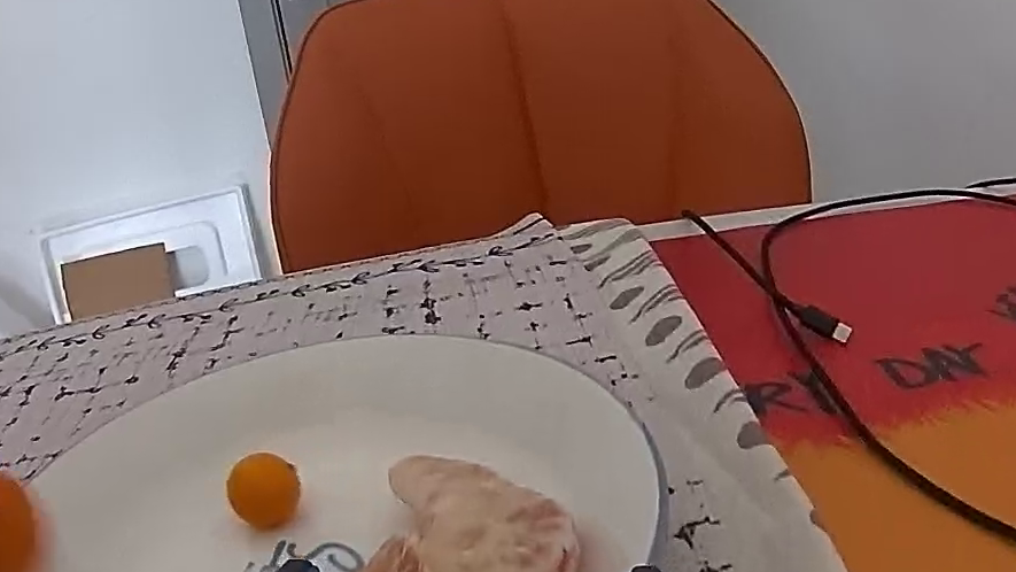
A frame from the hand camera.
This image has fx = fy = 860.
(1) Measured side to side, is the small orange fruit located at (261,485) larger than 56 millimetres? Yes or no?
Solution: No
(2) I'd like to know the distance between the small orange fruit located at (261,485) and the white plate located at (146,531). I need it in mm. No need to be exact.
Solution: 46 millimetres
